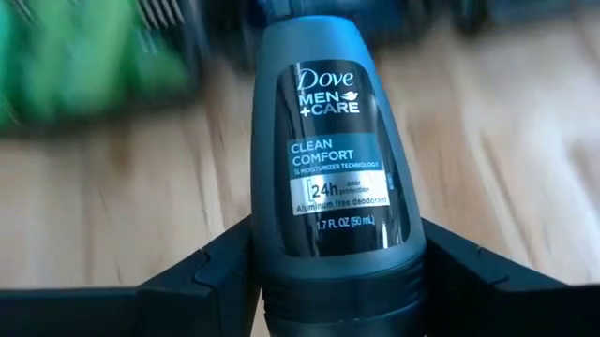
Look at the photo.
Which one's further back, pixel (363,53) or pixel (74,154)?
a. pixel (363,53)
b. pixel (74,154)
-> b
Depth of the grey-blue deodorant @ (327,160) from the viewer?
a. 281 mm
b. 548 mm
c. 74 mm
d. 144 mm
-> c
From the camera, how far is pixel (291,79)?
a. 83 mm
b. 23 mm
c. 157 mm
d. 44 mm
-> a
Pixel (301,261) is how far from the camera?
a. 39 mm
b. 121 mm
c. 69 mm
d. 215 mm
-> c
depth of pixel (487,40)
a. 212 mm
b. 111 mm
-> a
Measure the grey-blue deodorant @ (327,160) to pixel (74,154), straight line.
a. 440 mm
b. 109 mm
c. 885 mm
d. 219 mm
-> d
